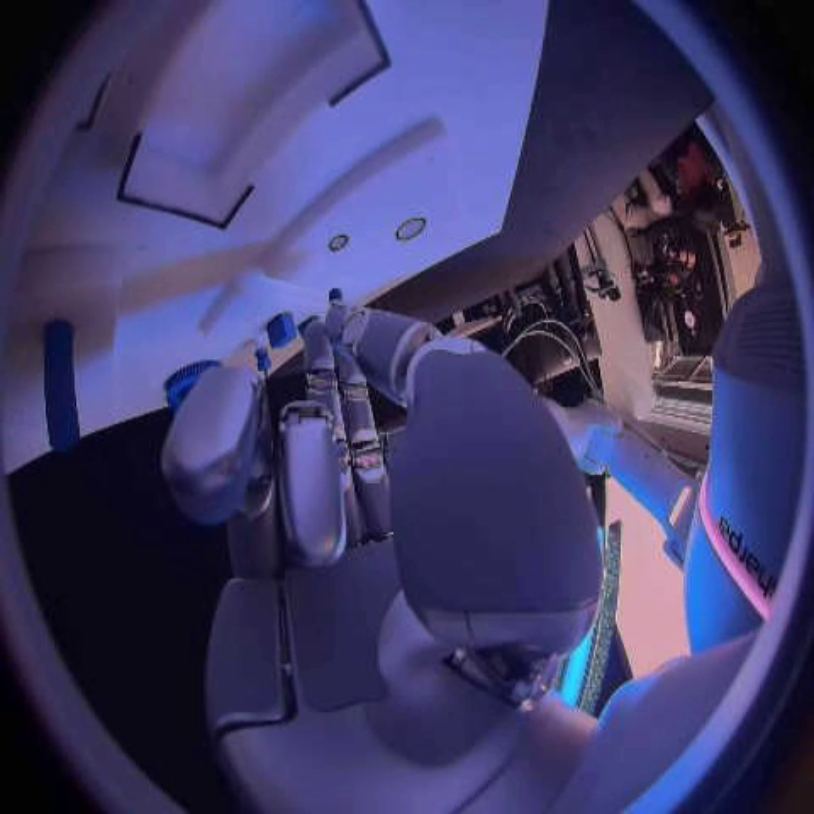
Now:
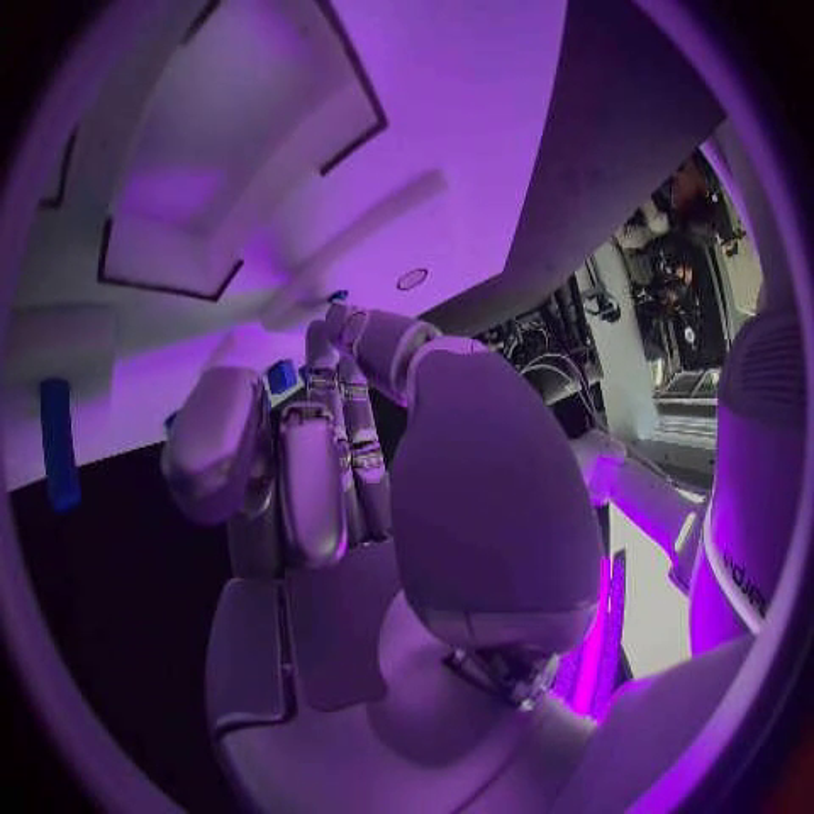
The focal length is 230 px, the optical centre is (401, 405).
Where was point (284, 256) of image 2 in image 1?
[288, 196]
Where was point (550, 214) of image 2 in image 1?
[546, 173]
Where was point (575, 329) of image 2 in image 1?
[574, 302]
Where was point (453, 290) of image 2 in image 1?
[452, 248]
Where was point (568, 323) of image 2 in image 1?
[568, 296]
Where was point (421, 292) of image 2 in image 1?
[419, 245]
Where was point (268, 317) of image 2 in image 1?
[271, 264]
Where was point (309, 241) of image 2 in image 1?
[313, 181]
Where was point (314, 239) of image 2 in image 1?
[318, 180]
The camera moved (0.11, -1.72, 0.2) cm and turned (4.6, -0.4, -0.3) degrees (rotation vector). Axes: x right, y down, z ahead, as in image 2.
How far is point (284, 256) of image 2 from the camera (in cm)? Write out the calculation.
Match in image 1: (288, 196)
Lens distortion: too large to triangulate
Depth by eye: about 8.2 cm
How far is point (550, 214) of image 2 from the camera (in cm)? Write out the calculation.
Match in image 1: (546, 173)
Lens distortion: too large to triangulate
Depth by eye: about 13.4 cm
